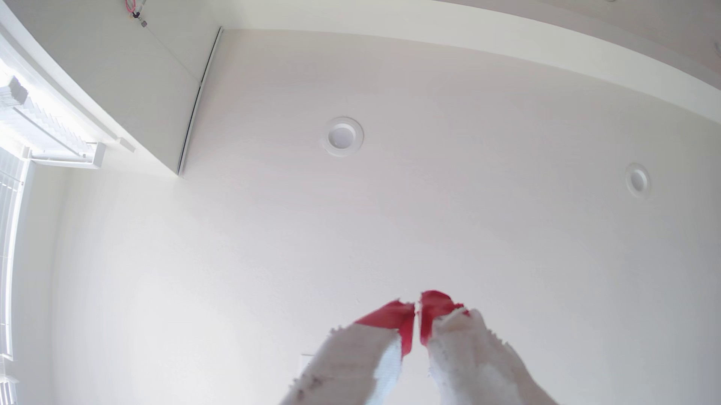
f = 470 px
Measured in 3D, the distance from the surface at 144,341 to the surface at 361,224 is 33.0 cm.
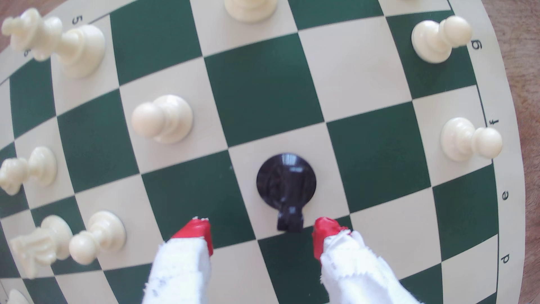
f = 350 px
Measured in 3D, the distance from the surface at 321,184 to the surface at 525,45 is 13.7 cm.
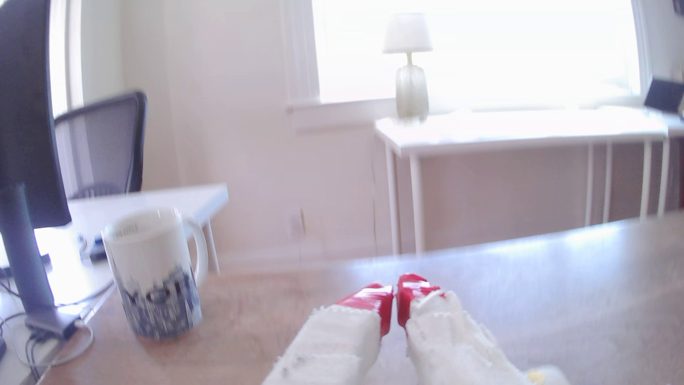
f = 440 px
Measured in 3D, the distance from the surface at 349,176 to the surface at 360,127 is 23.6 cm.
